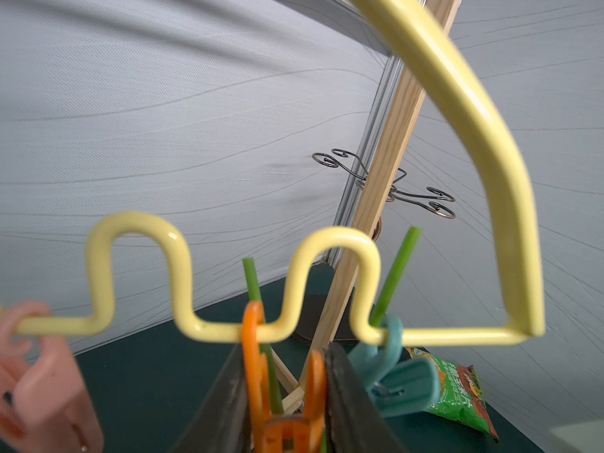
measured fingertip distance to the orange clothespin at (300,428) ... 21 mm.
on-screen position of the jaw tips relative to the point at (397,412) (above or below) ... Above.
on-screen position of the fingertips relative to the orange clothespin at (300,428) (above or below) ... Above.
